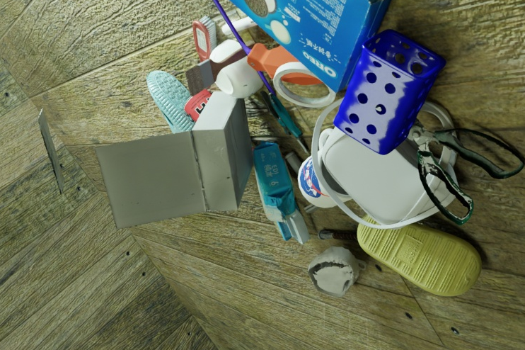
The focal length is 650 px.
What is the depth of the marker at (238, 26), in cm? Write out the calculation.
Edges: (221, 31), (253, 20)
Physical size across the line of sight ≈ 5.3 cm
Size in pixels = √((253 − 221)² + (31 − 20)²) = 34 px
Depth = focal length × physical size ÷ size in pixels = 650 × 5.3 ÷ 34 = 101.3 cm
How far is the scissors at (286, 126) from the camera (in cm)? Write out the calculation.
Edges: (263, 93), (307, 155)
Physical size across the line of sight ≈ 13.1 cm
Size in pixels = √((307 − 263)² + (155 − 93)²) = 76 px
Depth = focal length × physical size ÷ size in pixels = 650 × 13.1 ÷ 76 = 112.0 cm
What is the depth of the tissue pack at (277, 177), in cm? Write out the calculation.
Edges: (264, 141), (282, 221)
Physical size across the line of sight ≈ 15.4 cm
Size in pixels = √((282 − 264)² + (221 − 141)²) = 82 px
Depth = focal length × physical size ÷ size in pixels = 650 × 15.4 ÷ 82 = 122.1 cm
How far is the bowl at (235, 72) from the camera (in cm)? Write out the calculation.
Edges: (216, 47), (248, 96)
Physical size across the line of sight ≈ 10.2 cm
Size in pixels = √((248 − 216)² + (96 − 47)²) = 59 px
Depth = focal length × physical size ÷ size in pixels = 650 × 10.2 ÷ 59 = 112.4 cm
